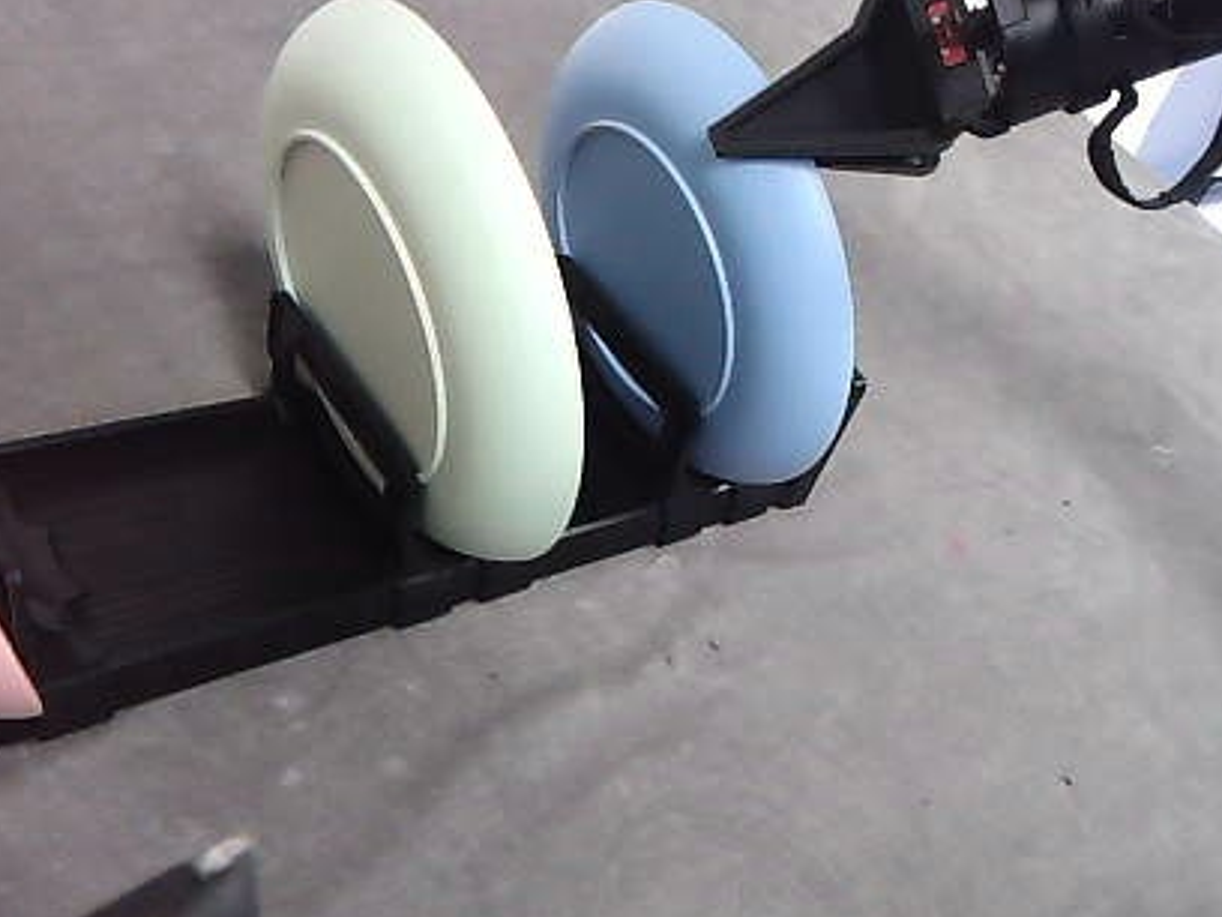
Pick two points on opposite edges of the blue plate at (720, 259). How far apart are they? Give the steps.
Actual size ≈ 18.3 cm
Opposite edges: (588, 31), (825, 452)
Apparent size = √((825 - 588)² + (452 - 31)²) = 483 px
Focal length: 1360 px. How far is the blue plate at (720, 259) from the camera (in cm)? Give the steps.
Depth = focal length · actual size / apparent size = 1360 · 18.3 / 483 = 51.5 cm
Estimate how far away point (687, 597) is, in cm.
58.4
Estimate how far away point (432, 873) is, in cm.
45.6
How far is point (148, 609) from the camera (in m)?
0.480
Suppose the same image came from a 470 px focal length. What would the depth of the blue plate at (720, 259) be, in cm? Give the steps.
Depth = focal length · actual size / apparent size = 470 · 18.3 / 483 = 17.8 cm
